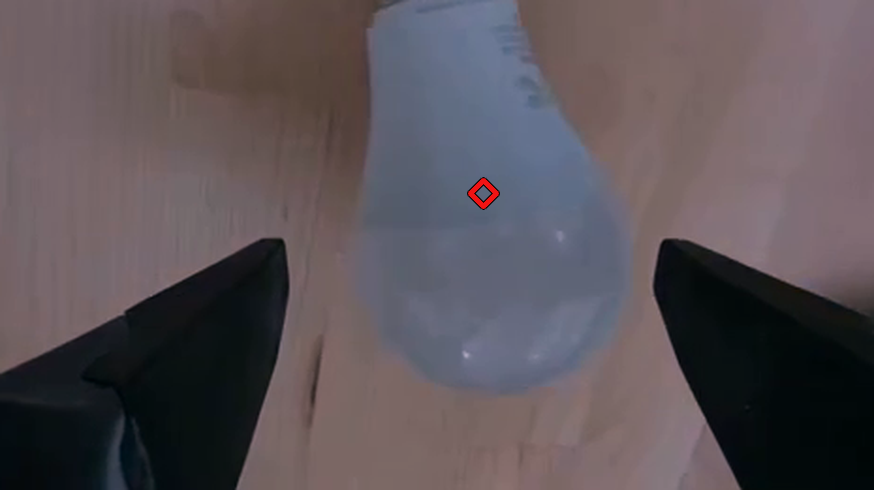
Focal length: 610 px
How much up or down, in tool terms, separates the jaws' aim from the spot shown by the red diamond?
up by 1.2 cm
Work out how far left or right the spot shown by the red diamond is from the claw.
right by 0.2 cm
